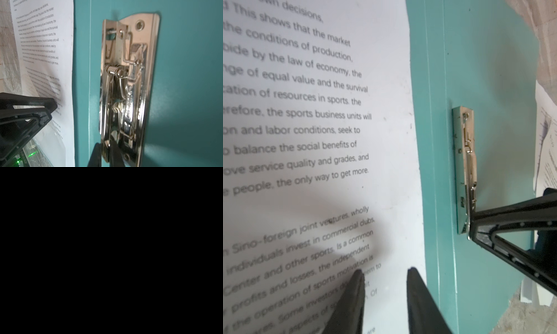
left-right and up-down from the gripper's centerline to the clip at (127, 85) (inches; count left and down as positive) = -1, -2
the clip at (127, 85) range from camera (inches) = 3
